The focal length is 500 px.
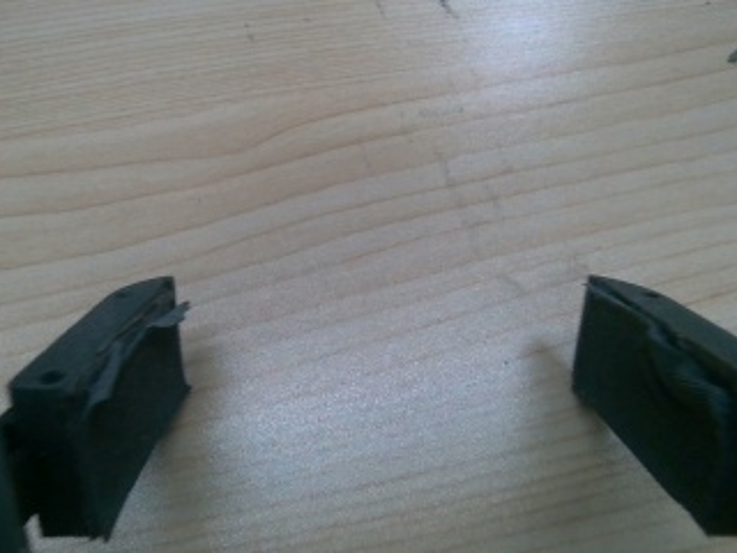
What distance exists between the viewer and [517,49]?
0.522 ft

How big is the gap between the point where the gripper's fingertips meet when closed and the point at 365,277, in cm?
1.0

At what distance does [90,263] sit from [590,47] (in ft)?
0.52

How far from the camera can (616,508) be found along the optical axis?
0.10 metres

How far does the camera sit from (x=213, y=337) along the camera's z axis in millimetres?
112

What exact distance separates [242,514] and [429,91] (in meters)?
0.12

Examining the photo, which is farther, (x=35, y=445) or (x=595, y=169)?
(x=595, y=169)

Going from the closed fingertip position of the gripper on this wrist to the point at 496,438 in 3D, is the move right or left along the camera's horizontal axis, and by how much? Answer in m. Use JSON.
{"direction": "right", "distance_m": 0.026}

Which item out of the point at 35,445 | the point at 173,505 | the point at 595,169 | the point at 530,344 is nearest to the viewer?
the point at 35,445

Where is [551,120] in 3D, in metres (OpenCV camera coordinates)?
(0.052, -0.044, 0.147)

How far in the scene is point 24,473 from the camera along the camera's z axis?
5.9 cm

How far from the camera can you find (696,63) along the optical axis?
160 mm

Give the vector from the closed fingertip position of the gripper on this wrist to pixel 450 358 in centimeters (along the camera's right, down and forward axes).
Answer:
(1.8, 1.1, 0.0)

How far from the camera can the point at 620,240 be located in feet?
0.43

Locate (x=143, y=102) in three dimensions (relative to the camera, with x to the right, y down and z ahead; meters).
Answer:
(-0.065, -0.051, 0.140)

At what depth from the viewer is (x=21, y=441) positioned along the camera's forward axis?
0.194 feet

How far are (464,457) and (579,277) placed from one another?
0.172ft

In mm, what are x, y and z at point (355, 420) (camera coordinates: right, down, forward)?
(-3, 31, 106)

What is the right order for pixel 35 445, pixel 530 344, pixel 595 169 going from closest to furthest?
1. pixel 35 445
2. pixel 530 344
3. pixel 595 169

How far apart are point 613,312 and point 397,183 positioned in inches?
2.60

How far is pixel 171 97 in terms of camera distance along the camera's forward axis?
0.465ft

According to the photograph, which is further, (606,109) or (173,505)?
(606,109)

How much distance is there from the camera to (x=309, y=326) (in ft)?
0.38

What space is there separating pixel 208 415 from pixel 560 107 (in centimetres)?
12.8

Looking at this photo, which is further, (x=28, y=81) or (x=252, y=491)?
(x=28, y=81)

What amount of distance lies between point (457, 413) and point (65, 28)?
165 millimetres

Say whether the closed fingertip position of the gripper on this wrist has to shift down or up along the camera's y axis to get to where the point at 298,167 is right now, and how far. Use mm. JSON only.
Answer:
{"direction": "up", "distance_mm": 37}
